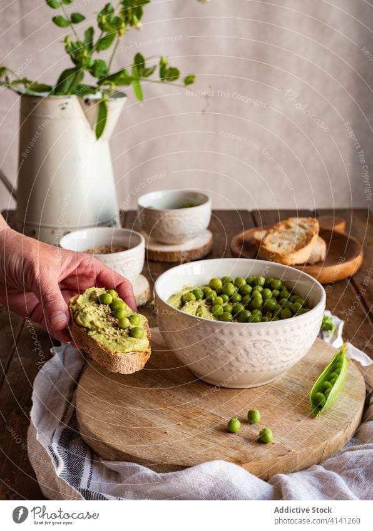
the sliced baguette at (106, 354) grasp width ... 4.8 centimeters
the small white bowl at (237, 339) measured width ... 12.3 centimeters
the small white bowl at (237, 339) camera range ... 65.0 centimeters
the open pea pod at (330, 383) width, estimated ... 2.0 centimeters
